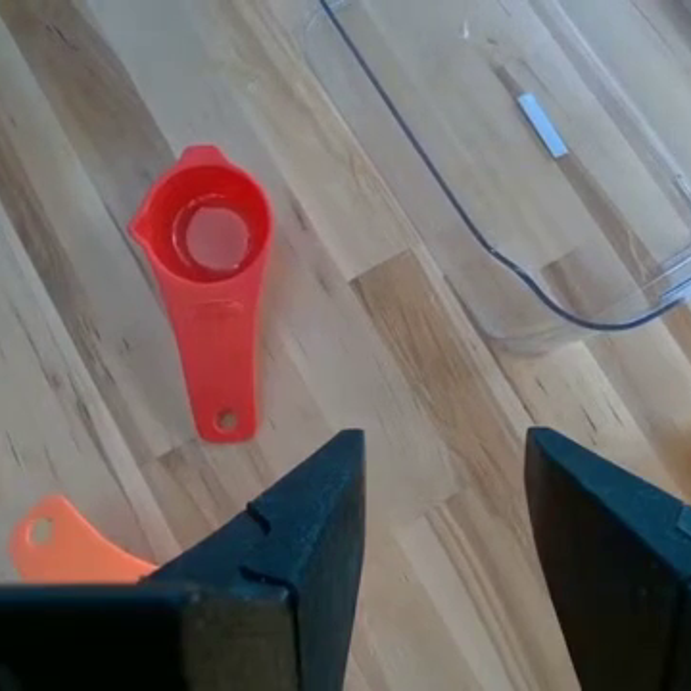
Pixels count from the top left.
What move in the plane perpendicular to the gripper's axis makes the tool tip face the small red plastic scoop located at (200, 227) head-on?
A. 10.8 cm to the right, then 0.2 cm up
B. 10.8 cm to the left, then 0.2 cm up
B
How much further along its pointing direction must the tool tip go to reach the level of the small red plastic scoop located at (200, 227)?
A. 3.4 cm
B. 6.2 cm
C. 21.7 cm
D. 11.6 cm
C
